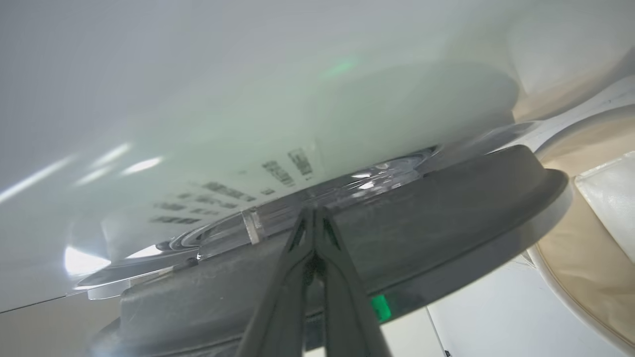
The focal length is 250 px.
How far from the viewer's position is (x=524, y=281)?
2.212 feet

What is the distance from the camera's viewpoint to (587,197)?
31.5 centimetres

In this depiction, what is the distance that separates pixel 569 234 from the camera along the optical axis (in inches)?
12.85

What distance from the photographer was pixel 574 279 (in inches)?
11.95

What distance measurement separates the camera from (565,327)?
598mm

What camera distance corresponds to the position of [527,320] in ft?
2.278

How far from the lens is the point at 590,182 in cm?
30.7
